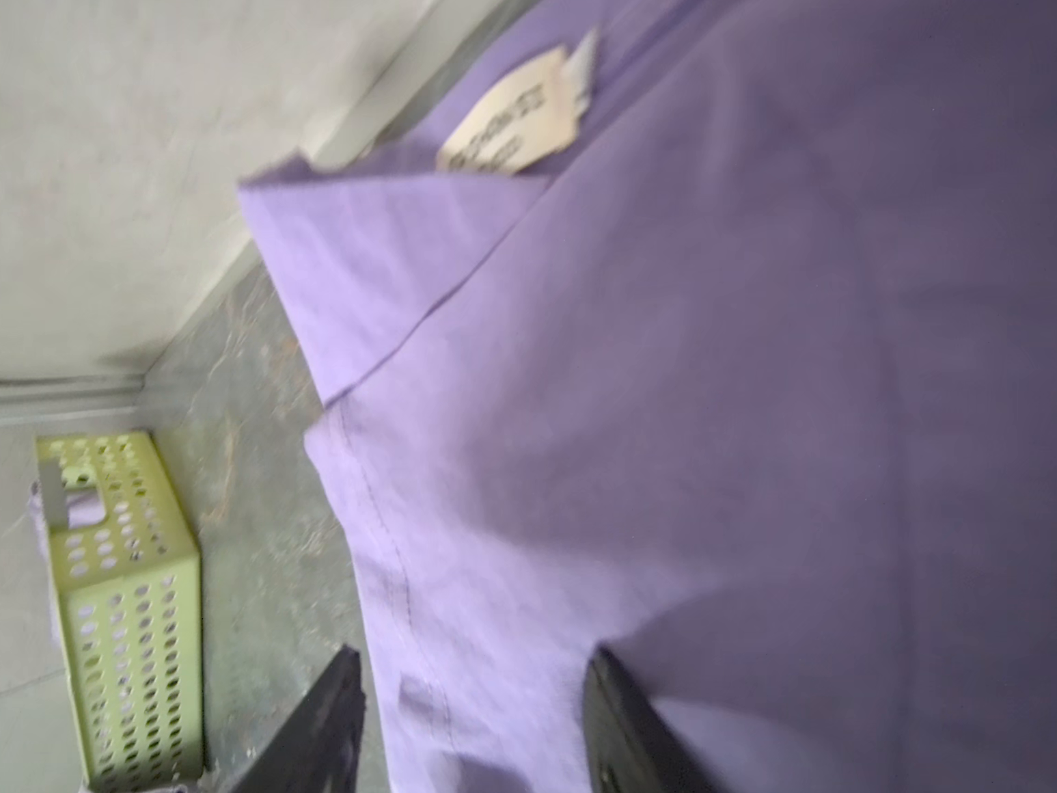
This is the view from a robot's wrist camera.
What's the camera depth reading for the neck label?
3.7 inches.
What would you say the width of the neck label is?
0.7 inches.
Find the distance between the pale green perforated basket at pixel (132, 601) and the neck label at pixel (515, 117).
15.1 inches.
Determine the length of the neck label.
1.4 inches.
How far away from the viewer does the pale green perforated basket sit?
12.7 inches.
